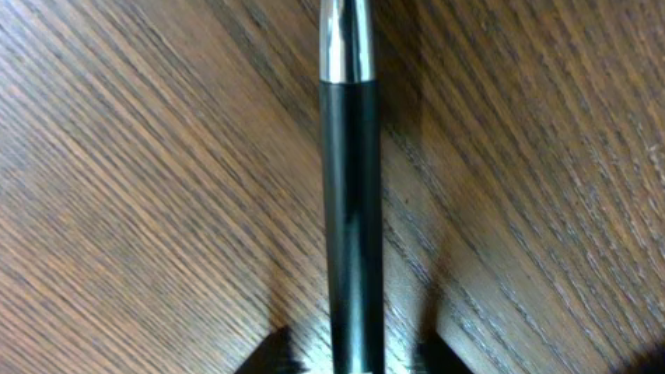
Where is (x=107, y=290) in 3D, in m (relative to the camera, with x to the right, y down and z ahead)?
(-0.045, 0.021, 0.093)

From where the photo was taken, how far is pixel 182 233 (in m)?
0.086

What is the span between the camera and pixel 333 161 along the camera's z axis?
0.221 feet

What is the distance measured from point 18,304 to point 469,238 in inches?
3.59

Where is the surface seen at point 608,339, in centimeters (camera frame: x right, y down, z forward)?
(5.6, 3.1, 8.8)

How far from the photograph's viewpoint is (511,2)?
0.067 m

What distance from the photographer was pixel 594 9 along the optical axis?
0.067 meters

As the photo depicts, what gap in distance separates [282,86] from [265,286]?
0.039 metres

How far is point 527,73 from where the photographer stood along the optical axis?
7.1 cm

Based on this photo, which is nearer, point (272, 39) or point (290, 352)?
point (272, 39)

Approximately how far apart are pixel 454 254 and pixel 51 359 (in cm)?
8.9

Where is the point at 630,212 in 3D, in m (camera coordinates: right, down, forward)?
(0.054, 0.005, 0.078)

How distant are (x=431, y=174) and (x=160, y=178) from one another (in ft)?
0.157

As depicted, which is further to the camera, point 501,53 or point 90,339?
point 90,339

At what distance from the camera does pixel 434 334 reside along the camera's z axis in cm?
8.9

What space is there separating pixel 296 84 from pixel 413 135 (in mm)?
21

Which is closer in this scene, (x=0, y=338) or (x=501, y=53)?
(x=501, y=53)

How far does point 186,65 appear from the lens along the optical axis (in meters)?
0.075

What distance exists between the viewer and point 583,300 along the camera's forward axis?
85mm

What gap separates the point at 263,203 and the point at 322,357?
0.036 m

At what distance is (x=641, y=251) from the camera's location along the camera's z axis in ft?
0.264
